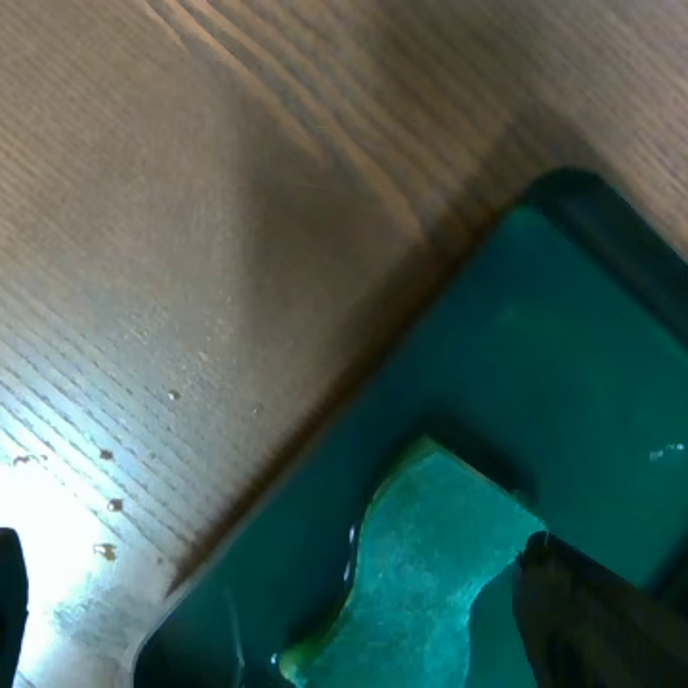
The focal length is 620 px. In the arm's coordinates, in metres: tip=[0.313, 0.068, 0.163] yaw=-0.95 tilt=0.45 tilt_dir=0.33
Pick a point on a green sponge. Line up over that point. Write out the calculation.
Green sponge: pixel (448, 528)
Where the gripper would land: (211, 413)
Gap right in the image: about 0.095 m
Gap up in the image: about -0.044 m
Image right, in the arm's axes = (cos(yaw), sin(yaw)) = (cos(-0.95), sin(-0.95)) = (0.582, -0.813)
Image up, in the arm's axes = (-sin(yaw), cos(yaw)) = (0.813, 0.582)
Move = gap right * image right + gap up * image up = 0.095 * (0.582, -0.813) + (-0.044) * (0.813, 0.582) = (0.020, -0.103) m
New position = tip + move = (0.313, 0.068) + (0.020, -0.103) = (0.333, -0.035) m
Distance to move = sqrt(0.020^2 + (-0.103)^2) = 0.105 m
Lined up to begin with (within 0.02 m)? 0.105 >= 0.02, so no
